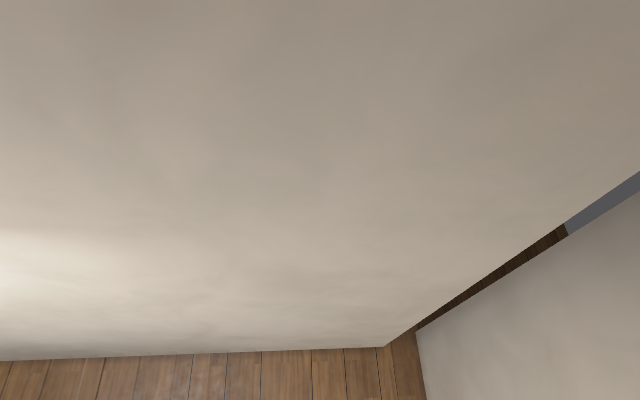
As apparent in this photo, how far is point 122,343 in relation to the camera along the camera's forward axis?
1.74 metres

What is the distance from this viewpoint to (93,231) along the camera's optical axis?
0.70 metres

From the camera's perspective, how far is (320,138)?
491 millimetres

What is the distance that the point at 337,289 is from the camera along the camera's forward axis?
111.6cm

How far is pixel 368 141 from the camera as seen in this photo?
0.50m

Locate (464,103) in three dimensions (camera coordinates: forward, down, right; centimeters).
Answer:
(44.6, -12.0, 18.0)

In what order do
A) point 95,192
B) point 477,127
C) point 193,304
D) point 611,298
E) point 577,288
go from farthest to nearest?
point 193,304 > point 577,288 > point 611,298 > point 95,192 > point 477,127

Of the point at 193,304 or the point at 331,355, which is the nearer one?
the point at 193,304

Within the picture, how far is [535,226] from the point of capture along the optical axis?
774 mm

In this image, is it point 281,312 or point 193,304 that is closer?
point 193,304

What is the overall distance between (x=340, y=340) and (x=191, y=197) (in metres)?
1.59

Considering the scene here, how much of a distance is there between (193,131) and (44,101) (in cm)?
16.4

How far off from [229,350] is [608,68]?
7.019 ft

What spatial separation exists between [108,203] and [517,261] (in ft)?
8.89

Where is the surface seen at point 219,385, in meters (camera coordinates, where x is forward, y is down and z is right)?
(2.057, 1.065, -0.577)

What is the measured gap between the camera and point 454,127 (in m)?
0.48

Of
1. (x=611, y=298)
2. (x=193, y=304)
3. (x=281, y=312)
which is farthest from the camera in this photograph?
(x=281, y=312)

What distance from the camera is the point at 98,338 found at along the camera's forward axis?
160.6 cm

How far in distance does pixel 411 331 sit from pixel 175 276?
1775 millimetres

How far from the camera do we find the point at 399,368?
2173 millimetres

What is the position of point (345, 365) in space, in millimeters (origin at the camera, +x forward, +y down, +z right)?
(2159, 998, 154)

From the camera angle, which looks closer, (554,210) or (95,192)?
(95,192)

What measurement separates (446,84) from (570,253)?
0.88m
